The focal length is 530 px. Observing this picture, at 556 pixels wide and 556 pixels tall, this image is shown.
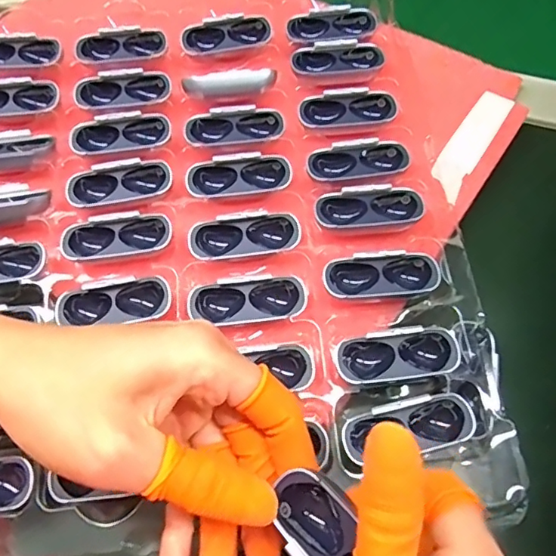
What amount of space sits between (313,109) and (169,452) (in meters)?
0.234

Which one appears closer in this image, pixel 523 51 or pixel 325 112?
pixel 325 112

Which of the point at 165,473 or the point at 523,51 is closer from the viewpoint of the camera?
the point at 165,473

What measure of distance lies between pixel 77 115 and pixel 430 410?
0.874ft

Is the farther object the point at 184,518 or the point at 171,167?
the point at 171,167

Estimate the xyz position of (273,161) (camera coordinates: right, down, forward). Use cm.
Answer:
(-0.3, -6.9, 31.2)

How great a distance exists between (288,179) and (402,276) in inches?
3.40

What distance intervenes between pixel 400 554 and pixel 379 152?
9.00 inches

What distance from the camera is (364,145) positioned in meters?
0.313

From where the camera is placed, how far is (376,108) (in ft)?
1.093

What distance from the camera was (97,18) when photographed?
0.357 meters

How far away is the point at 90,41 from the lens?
35.1cm

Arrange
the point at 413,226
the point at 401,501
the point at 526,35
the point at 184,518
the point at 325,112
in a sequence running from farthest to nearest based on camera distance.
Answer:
the point at 526,35
the point at 325,112
the point at 413,226
the point at 184,518
the point at 401,501

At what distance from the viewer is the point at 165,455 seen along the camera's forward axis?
0.541 feet

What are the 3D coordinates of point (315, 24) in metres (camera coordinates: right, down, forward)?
(0.025, -0.170, 0.356)

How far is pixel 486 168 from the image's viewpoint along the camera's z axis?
32.4 centimetres

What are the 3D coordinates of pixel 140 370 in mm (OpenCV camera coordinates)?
(-44, 30, 171)

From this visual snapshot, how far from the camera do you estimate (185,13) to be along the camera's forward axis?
0.356 meters

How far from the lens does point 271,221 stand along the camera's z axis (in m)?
0.294

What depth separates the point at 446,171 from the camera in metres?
0.322

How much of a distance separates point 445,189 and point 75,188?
21.9 centimetres

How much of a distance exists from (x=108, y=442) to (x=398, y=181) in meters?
0.208

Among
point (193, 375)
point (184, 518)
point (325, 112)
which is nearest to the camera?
point (193, 375)
